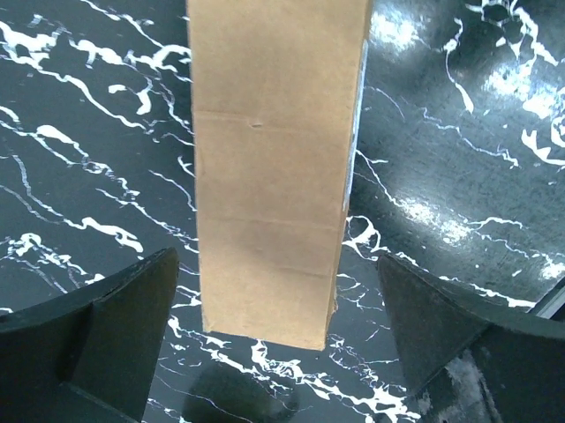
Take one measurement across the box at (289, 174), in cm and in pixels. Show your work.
Physical size ≈ 7.3 cm
Endpoints: (196, 174), (351, 174)
Size in pixels = 351 − 196 = 155 px
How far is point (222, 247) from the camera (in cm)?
17.7
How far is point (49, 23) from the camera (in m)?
0.22
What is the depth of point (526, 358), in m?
0.06
